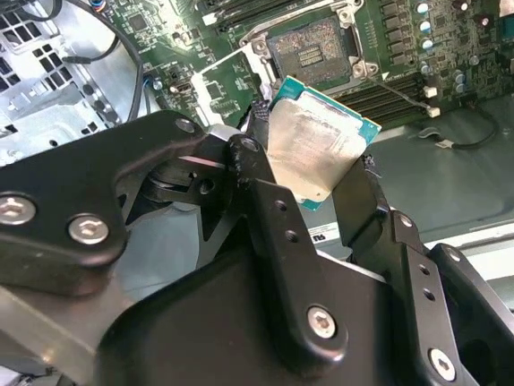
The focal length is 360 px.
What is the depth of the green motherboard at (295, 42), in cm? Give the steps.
True span ≈ 30.0 cm
Edges: (134, 42), (501, 42)
Apparent span = 501 − 134 = 367 px
Distance from the camera = focal length × true span / apparent span = 360 × 30.0 / 367 = 29.4 cm
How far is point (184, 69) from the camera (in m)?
0.304
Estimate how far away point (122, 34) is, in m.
0.281
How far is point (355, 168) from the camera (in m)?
0.148
